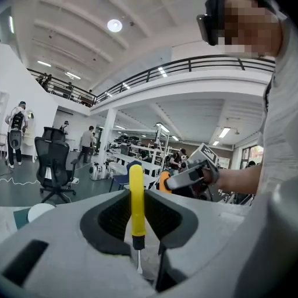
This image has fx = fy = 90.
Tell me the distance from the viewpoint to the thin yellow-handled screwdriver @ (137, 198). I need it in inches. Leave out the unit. 4.1
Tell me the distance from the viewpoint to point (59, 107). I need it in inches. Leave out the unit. 116.5
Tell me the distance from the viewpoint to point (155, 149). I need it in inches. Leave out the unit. 75.0
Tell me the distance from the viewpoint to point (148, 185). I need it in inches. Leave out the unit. 82.2
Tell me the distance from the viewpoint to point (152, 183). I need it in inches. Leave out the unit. 89.7
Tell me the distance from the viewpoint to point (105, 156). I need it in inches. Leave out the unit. 120.9
